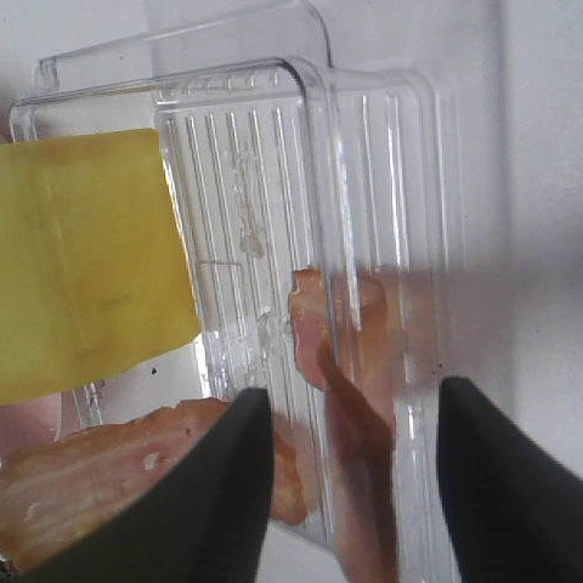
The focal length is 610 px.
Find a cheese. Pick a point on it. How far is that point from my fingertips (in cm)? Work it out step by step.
Where the fingertips would meet: pixel (344, 426), depth ≈ 12.0 cm
Cheese: pixel (74, 292), depth ≈ 21.3 cm
Ahead = object depth − fingertip depth = 21.3 − 12.0 = 9.3 cm
Right of the fingertips ≈ -9.4 cm
Down from the fingertips ≈ -2.3 cm
Straight-line distance = √(ahead² + right² + down²) = √(9.3² + (-9.4)² + (-2.3)²) = 13.4 cm
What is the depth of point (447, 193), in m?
0.169
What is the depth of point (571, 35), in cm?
13.9
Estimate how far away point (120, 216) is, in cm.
22.0
